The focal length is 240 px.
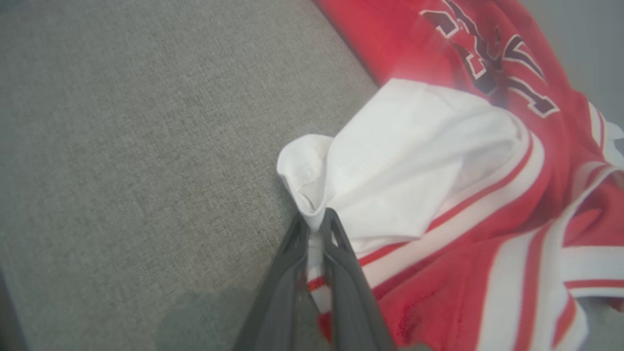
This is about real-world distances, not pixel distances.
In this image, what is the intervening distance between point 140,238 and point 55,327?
0.04 metres

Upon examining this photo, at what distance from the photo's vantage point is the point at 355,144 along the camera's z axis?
9.7 cm

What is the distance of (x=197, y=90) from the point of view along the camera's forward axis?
0.12 metres

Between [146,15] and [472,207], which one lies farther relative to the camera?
[146,15]

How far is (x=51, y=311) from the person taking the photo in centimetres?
8.7

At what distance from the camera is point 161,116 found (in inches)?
4.35

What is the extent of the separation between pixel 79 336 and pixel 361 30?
0.20 m

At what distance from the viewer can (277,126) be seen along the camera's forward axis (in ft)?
0.39

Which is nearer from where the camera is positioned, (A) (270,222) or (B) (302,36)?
(A) (270,222)

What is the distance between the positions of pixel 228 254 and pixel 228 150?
4.5 centimetres

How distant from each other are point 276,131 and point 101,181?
78mm

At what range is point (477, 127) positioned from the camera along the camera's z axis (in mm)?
97

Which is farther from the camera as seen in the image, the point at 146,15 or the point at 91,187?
the point at 146,15

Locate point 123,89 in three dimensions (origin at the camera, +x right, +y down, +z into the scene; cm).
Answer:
(-8.8, -4.0, 11.2)

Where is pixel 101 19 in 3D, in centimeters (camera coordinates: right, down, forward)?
(-11.0, -8.1, 12.2)

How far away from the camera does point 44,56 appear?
11.3 centimetres

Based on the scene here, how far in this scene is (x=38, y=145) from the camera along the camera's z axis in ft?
0.33

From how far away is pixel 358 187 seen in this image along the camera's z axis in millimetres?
93

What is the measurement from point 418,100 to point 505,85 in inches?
2.46

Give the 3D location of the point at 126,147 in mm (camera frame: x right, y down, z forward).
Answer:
(-81, -12, 105)

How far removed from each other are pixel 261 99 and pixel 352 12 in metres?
0.08
